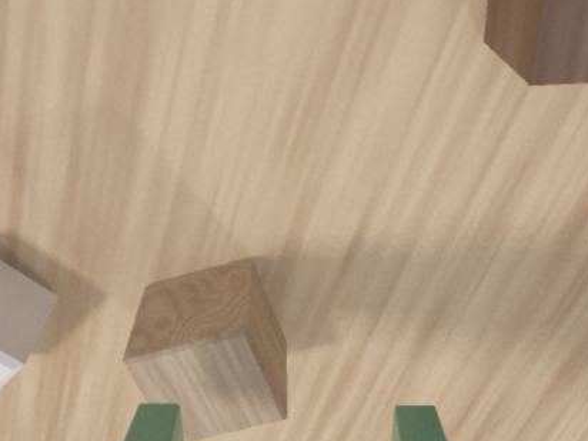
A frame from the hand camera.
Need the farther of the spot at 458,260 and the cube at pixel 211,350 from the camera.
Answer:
spot at 458,260
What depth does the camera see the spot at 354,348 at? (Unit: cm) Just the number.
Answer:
16.0
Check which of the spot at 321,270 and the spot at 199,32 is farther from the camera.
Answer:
spot at 321,270
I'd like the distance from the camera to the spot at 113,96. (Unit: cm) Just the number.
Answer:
12.5
